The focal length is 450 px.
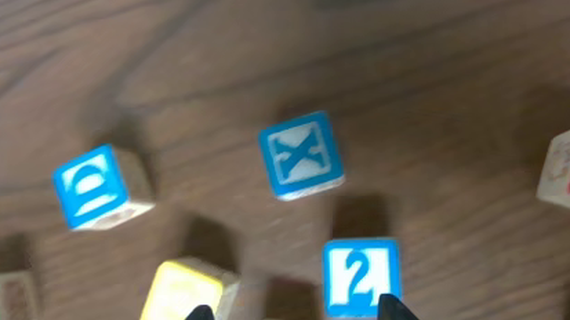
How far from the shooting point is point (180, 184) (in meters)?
0.230

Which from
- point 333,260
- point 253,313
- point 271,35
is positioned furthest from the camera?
point 271,35

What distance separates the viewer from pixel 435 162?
21.3cm

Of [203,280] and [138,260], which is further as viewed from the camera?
[138,260]

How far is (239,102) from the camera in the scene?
0.762ft

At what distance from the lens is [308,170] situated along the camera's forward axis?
0.624 ft

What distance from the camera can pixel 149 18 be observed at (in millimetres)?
248

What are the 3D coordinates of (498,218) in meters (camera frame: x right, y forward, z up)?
(0.099, 0.205, -0.027)

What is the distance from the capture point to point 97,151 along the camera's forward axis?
0.208m

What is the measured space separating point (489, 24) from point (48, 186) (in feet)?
0.797

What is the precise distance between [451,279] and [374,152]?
2.72 inches

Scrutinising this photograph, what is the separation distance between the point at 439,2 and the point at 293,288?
0.159 meters

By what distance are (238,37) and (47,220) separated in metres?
0.141

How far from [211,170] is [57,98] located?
3.92 inches

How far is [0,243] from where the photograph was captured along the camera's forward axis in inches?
9.48

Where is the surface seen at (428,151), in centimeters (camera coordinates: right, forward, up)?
(6.9, 21.5, 0.4)

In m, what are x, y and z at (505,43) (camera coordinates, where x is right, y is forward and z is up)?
(0.107, 0.218, 0.056)

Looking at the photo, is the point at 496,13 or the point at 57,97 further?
the point at 57,97

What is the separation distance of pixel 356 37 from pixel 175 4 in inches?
3.95

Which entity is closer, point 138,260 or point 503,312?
point 503,312

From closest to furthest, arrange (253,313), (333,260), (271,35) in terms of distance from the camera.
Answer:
(333,260) < (253,313) < (271,35)

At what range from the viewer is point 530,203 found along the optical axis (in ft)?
0.670

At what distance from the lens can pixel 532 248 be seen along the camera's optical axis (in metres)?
0.201
